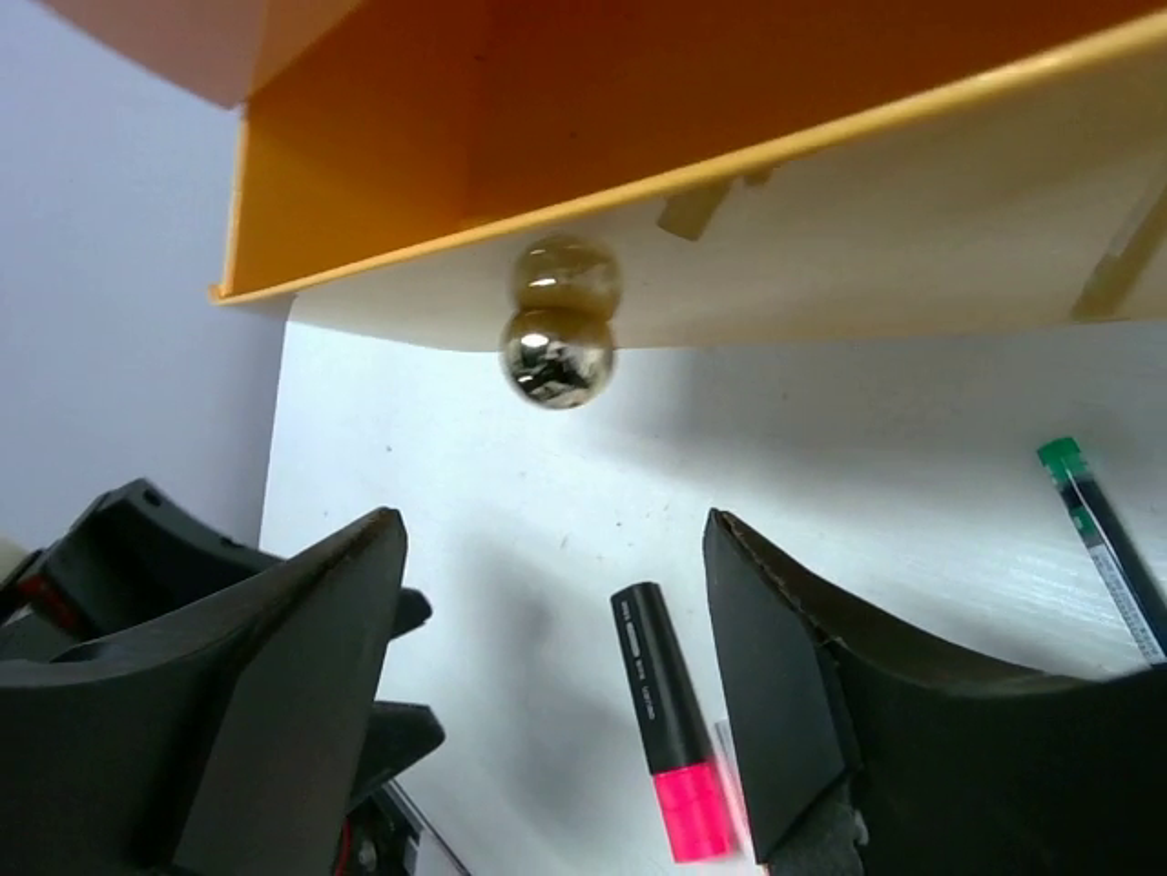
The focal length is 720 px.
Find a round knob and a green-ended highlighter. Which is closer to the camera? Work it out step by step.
Round knob: pixel (557, 351), depth ≈ 13.8 cm
Green-ended highlighter: pixel (1084, 484), depth ≈ 18.5 cm
Comparison: 13.8 < 18.5
Answer: round knob
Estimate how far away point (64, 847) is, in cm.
5.7
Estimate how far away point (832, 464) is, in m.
0.245
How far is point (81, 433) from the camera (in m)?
0.637
